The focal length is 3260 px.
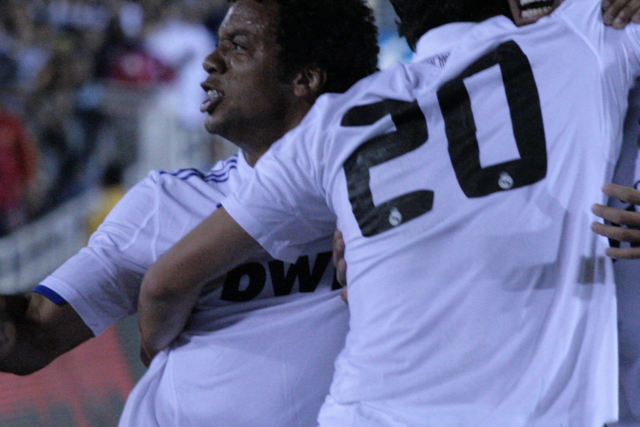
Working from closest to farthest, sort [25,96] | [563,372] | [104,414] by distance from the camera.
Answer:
[563,372] < [104,414] < [25,96]

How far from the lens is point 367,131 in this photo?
6090 mm

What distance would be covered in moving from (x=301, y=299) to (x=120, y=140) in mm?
19981

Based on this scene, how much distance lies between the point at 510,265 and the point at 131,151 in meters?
21.3

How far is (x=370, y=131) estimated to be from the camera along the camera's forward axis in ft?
20.0

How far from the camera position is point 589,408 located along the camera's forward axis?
5.89 m

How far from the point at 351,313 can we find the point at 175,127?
20667mm

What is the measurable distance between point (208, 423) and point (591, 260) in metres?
1.48

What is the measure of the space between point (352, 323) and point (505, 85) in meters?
0.58

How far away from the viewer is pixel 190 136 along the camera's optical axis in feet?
88.4

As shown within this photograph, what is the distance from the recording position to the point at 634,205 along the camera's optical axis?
5856 millimetres

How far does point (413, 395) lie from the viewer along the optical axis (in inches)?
230

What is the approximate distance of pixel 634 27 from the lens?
6254 millimetres

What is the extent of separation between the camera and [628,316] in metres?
6.58

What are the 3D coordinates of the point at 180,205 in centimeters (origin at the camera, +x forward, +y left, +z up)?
(757, 32, 2)

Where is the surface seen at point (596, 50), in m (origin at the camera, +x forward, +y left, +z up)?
(6.14, -0.52, 0.31)

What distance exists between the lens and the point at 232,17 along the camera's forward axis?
7.15 metres

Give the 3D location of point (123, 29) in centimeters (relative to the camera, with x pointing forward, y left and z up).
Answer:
(2847, 172, 161)

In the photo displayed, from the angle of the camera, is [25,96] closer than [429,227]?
No

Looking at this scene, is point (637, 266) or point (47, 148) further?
point (47, 148)

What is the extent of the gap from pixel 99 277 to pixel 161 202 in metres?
0.23

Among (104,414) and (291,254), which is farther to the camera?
(104,414)

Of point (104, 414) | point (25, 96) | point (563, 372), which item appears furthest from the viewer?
point (25, 96)
